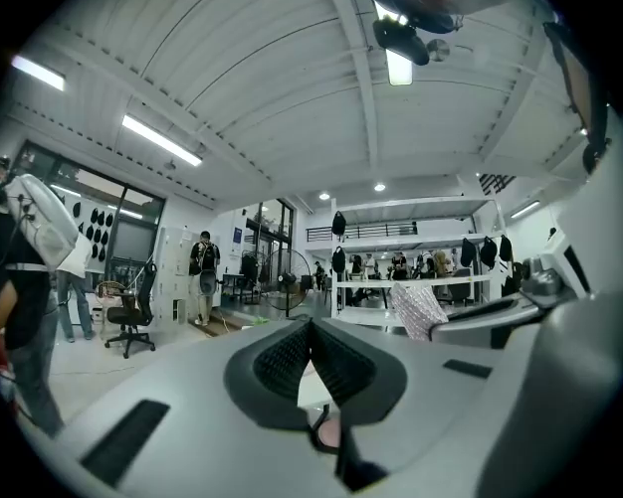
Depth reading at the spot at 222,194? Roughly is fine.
10 ft
